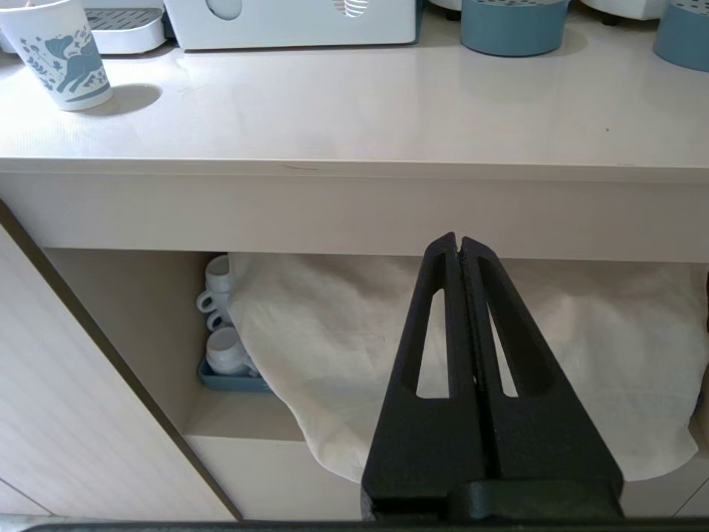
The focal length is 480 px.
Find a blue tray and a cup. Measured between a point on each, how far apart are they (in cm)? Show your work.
Blue tray: pixel (247, 384), depth ≈ 78.1 cm
Cup: pixel (227, 356), depth ≈ 76.0 cm
Offset in the image plane ≈ 5.4 cm
Depth offset = 78.1 − 76.0 = 2.1 cm
Total distance = √(offset in the image plane² + depth offset²) = √(5.4² + 2.1²) = 5.8 cm
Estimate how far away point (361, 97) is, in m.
0.47
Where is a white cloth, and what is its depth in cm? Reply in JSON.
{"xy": [318, 306], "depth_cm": 70.7}
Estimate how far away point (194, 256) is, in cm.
76.3
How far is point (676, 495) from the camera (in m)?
0.77
